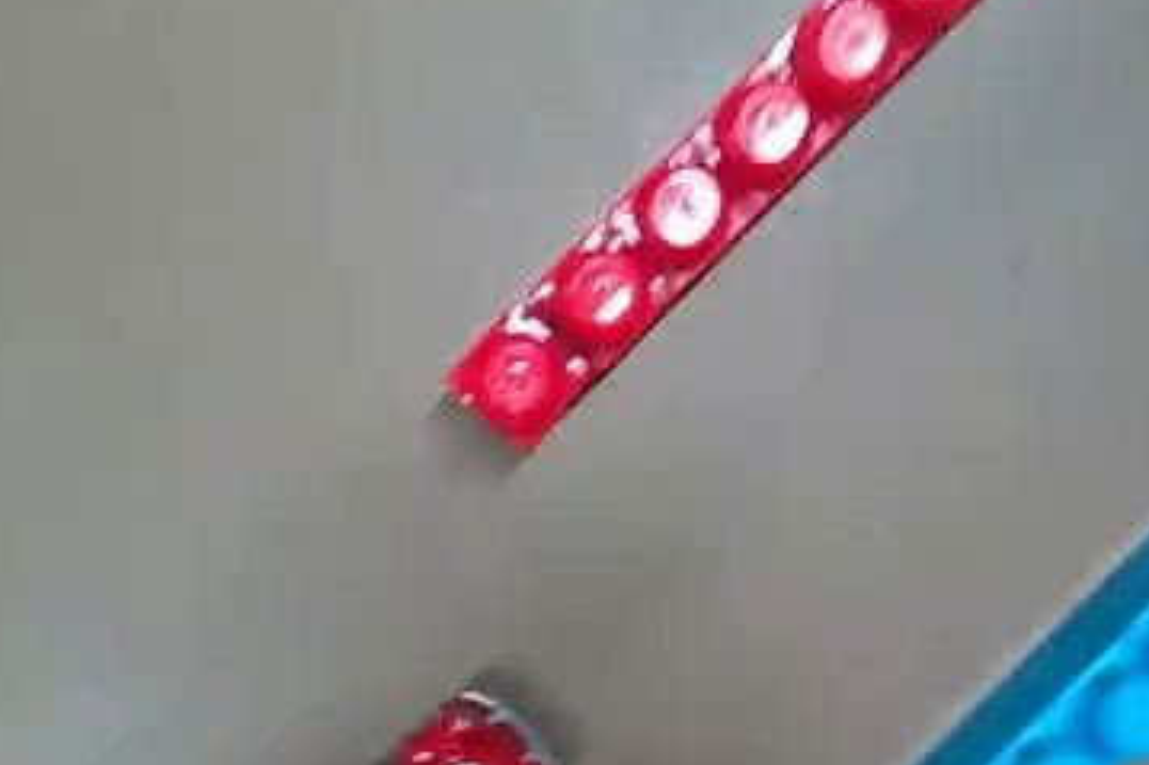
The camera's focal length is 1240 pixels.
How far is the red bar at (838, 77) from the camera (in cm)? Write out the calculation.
True size ≈ 2.9 cm
Edge pixels: (792, 31), (866, 106)
Apparent size = sqrt((866 - 792)^2 + (106 - 31)^2) = 105 px
Distance from the camera = focal length * true size / apparent size = 1240 * 2.9 / 105 = 34.2 cm
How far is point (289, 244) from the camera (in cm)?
38.0
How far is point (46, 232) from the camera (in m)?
0.37
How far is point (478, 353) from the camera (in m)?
0.34
